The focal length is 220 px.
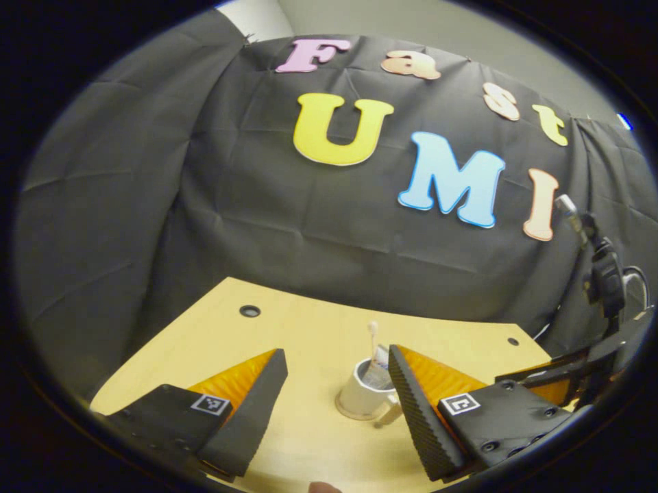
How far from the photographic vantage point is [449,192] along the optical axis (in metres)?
0.72

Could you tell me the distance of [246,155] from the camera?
80.2 cm

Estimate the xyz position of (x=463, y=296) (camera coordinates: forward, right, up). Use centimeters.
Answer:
(78.0, 56.7, -23.6)

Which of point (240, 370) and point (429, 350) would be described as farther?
point (429, 350)

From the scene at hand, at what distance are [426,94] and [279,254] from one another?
992mm

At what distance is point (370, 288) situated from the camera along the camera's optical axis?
0.83m

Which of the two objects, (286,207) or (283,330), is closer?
(283,330)

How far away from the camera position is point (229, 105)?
0.77 meters

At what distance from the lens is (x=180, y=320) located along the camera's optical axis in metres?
0.45

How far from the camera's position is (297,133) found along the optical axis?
0.77m

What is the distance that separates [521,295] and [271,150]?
1.35 m

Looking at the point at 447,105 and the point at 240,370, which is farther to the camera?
the point at 447,105

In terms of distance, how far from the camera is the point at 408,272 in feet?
2.63

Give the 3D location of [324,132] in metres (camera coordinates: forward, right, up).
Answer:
(0.753, -0.022, 0.507)

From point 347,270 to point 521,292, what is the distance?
85.7cm

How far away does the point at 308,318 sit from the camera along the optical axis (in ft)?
2.01

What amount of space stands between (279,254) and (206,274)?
0.40 metres

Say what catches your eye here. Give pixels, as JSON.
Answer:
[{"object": "painted wall", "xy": [421, 28]}]
